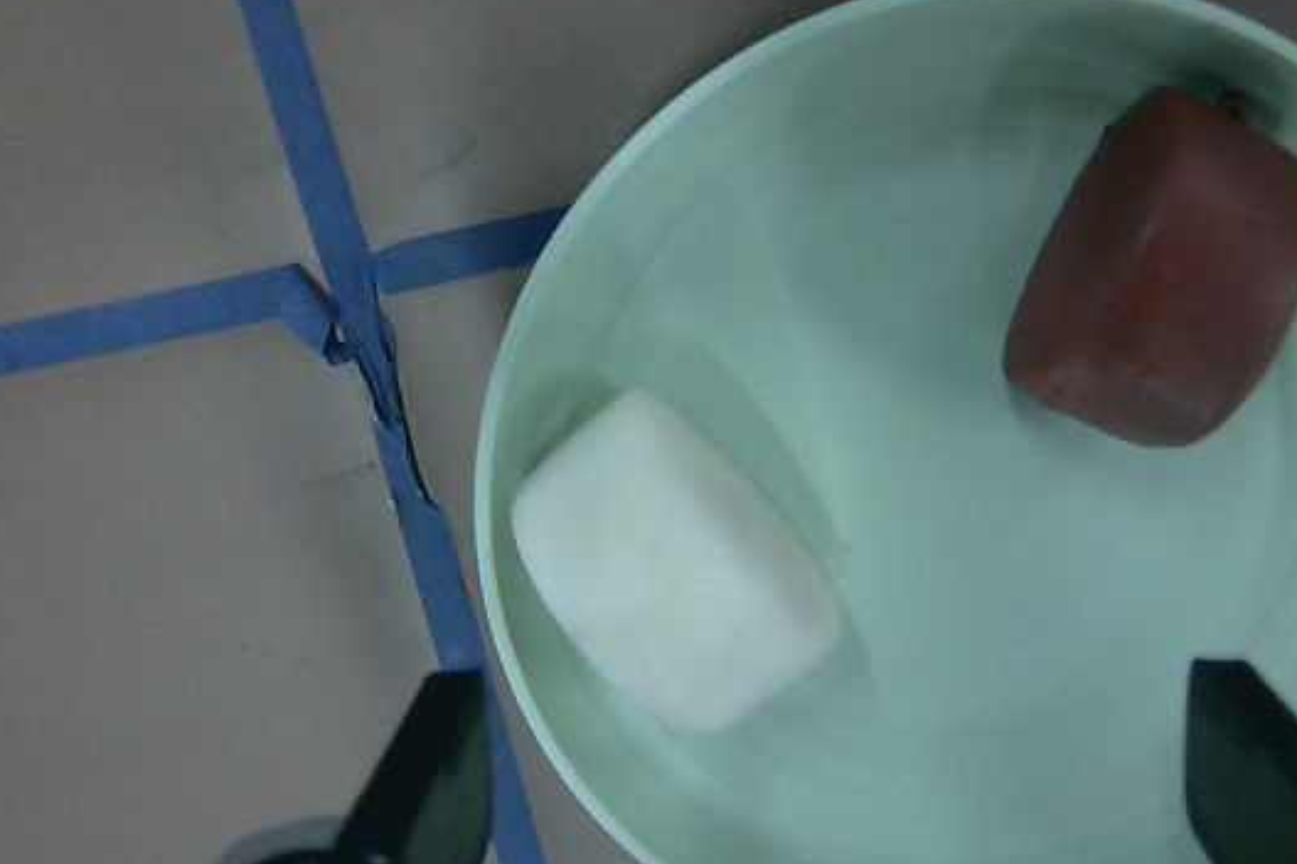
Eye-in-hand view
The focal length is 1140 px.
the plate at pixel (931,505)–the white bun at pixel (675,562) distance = 5.5 cm
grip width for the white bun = 4.4 cm
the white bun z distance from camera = 20.4 cm
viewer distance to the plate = 22.8 cm
